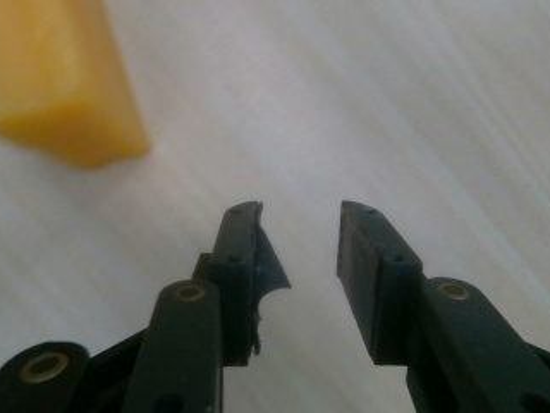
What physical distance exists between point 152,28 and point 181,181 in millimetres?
68

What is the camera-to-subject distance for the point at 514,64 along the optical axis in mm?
184

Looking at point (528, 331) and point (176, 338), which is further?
point (528, 331)

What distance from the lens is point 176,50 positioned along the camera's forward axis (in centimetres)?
16.2

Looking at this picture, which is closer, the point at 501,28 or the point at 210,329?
the point at 210,329

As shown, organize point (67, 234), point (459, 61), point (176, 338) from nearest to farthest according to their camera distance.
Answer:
point (176, 338)
point (67, 234)
point (459, 61)

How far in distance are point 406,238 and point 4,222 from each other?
0.175 m

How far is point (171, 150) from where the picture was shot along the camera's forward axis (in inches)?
6.38

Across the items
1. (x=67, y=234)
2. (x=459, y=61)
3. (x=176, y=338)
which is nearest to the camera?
(x=176, y=338)

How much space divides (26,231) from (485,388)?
16.8 cm

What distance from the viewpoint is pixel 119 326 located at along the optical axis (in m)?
0.155

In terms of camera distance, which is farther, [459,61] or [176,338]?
[459,61]

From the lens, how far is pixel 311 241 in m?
0.167

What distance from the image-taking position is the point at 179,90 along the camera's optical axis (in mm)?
163

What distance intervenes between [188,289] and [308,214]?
0.335 ft

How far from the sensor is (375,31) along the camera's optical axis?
17.4 centimetres

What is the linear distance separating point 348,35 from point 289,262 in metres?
0.107

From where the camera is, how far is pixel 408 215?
17.3 centimetres

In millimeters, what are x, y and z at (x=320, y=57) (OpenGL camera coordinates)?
(21, 67, -170)

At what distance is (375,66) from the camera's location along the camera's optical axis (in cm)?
17.3

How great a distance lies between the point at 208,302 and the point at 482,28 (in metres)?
0.192

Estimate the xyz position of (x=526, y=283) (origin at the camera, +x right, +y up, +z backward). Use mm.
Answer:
(119, -36, -179)

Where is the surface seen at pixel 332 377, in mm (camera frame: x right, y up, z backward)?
(25, -76, -165)
